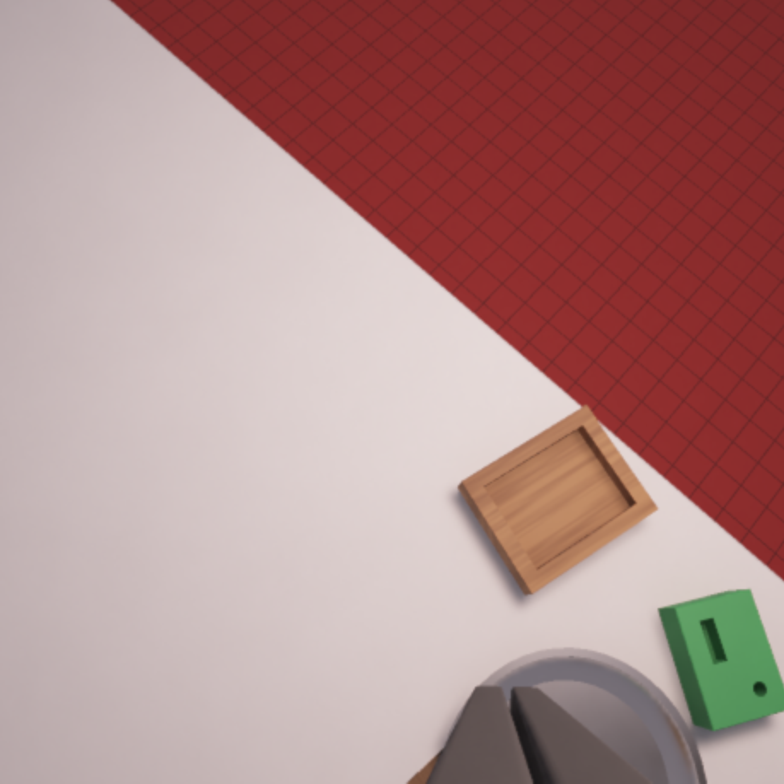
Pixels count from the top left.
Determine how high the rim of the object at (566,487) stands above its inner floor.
about 12 mm
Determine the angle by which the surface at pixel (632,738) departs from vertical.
about 90°
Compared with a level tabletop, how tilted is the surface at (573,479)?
about 0°
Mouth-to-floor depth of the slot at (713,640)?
about 13 mm
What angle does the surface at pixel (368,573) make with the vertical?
about 90°
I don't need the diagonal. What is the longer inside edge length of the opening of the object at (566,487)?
about 69 mm
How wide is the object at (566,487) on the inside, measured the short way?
about 53 mm
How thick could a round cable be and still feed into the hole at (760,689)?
about 7 mm
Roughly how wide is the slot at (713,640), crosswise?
about 8 mm
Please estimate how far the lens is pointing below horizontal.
about 73°
